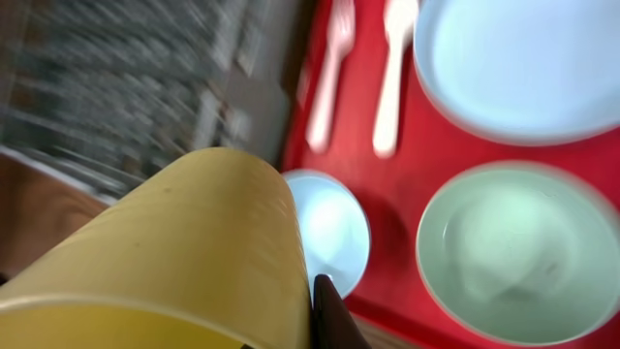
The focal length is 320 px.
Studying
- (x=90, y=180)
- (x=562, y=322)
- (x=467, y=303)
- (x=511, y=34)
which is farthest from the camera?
(x=90, y=180)

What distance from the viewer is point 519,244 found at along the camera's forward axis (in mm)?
244

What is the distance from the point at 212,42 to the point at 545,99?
1.182ft

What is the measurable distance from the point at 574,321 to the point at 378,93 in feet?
0.752

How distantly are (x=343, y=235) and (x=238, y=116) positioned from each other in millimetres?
154

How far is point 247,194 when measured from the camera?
0.085m

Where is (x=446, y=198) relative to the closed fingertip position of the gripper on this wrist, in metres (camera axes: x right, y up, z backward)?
(0.106, 0.016, -0.144)

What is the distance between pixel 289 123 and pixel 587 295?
29.0 centimetres

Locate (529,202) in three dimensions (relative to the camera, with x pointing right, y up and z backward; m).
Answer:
(0.172, -0.022, -0.241)

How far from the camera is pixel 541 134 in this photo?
23.6cm

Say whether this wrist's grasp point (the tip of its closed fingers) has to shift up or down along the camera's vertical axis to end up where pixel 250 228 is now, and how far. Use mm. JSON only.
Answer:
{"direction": "up", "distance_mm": 23}

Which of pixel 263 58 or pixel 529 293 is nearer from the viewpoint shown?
pixel 529 293

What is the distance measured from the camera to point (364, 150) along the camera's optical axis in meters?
0.311

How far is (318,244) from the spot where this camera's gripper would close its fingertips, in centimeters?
22.9

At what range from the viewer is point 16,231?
65.0 cm

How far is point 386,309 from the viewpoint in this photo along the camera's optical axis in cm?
28.8

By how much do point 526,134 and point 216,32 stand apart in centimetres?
35.3

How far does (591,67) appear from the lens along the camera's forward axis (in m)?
0.232

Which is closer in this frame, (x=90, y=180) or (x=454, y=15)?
(x=454, y=15)

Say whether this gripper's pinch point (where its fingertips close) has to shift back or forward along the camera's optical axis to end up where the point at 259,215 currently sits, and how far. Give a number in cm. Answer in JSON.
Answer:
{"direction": "back", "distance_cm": 1.7}

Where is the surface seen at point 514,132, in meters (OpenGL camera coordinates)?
(0.164, 0.032, -0.245)

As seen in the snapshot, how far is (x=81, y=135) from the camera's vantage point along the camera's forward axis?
520mm

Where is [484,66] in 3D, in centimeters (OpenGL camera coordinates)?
(15.2, 9.1, -26.6)

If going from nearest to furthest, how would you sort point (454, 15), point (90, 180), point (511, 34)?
point (511, 34) → point (454, 15) → point (90, 180)

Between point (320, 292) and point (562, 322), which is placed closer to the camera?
point (320, 292)

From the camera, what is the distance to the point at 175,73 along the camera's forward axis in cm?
42.9

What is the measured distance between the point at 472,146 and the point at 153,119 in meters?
0.406
